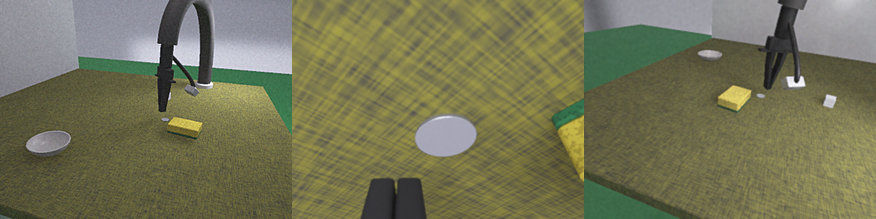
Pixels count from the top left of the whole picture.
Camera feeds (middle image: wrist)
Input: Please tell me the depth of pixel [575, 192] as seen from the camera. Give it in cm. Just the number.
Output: 17.1
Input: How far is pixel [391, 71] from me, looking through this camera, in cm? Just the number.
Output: 9.9
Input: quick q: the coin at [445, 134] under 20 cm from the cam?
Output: yes
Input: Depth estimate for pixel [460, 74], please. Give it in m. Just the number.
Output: 0.103
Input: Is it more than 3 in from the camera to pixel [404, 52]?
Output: yes
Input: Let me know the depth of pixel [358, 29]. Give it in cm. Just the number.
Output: 8.7
